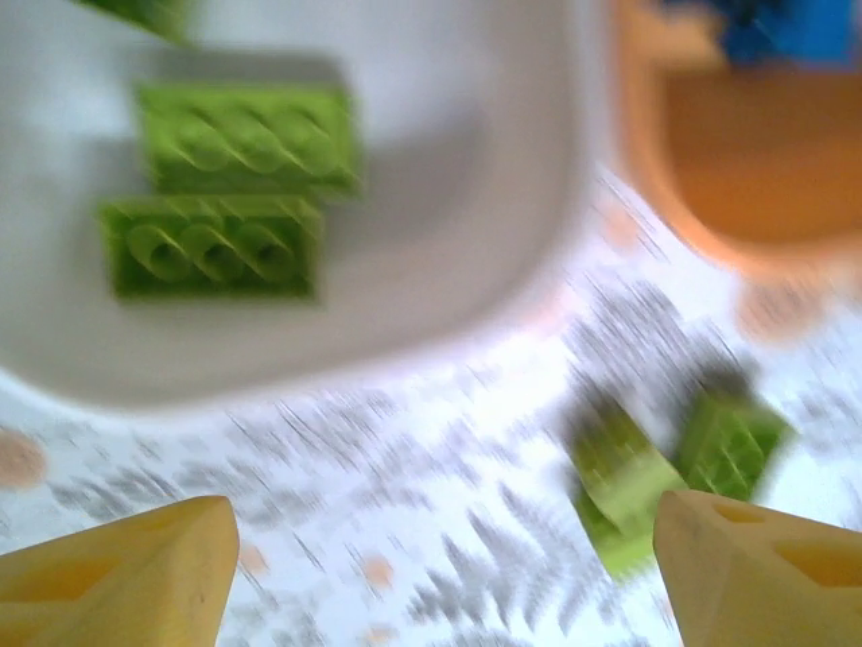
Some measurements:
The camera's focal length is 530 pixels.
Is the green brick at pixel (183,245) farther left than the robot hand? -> yep
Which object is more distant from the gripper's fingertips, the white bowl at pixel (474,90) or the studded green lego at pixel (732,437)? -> the studded green lego
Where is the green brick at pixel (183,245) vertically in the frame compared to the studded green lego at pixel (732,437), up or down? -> up
